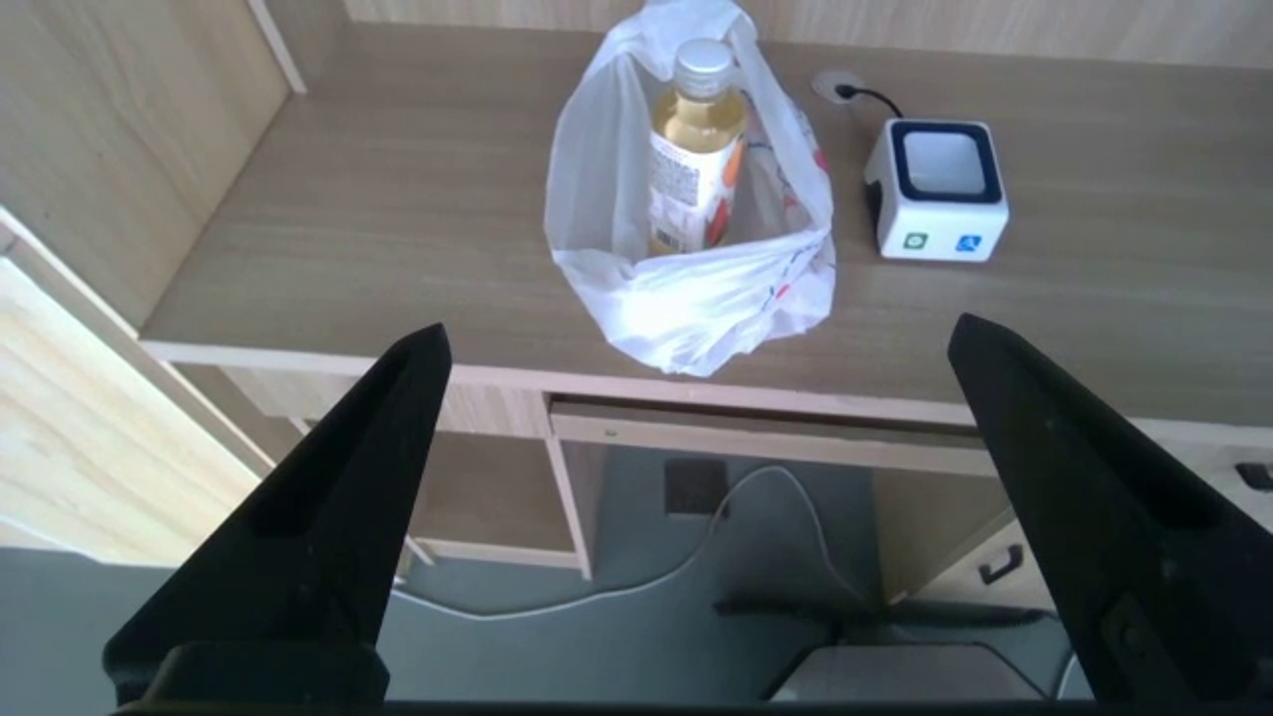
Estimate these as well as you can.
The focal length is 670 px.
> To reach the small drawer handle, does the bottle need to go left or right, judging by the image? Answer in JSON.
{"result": "right"}
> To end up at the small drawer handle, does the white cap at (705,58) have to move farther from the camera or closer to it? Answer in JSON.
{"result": "farther"}
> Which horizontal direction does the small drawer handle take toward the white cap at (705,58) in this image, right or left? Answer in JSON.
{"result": "left"}
